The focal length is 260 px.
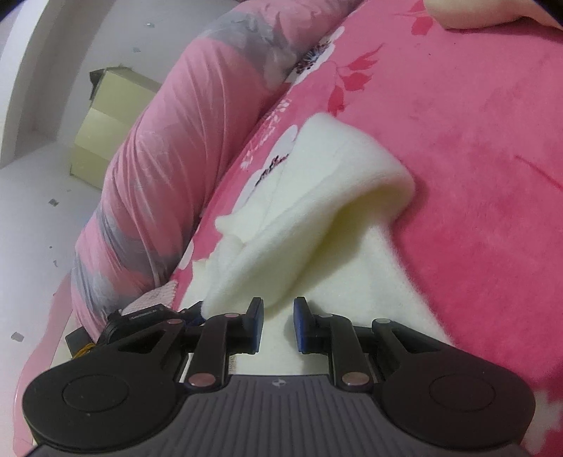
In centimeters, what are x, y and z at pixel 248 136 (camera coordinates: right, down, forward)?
(-7.7, -26.1, 61.6)

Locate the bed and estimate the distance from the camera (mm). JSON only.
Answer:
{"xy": [158, 158], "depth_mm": 564}

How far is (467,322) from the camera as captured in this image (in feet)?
0.274

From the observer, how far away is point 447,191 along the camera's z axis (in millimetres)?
122

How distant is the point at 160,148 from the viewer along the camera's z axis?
1.821 feet

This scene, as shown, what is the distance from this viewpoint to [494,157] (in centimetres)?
9.8

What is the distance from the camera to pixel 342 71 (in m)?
0.340

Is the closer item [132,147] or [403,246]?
[403,246]

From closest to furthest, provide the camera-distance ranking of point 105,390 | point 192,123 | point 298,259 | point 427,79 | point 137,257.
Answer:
point 105,390, point 298,259, point 427,79, point 192,123, point 137,257

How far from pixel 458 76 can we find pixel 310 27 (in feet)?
1.806

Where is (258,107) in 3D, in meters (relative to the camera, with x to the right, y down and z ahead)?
(-0.052, -0.328, 0.589)

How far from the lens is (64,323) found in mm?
1056

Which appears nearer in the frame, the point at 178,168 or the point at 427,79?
the point at 427,79

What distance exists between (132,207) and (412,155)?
65.3 centimetres

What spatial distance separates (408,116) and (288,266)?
0.156m

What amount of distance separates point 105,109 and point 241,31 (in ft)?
5.954

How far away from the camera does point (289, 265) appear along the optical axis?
0.492ft

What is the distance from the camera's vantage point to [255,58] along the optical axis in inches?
20.37
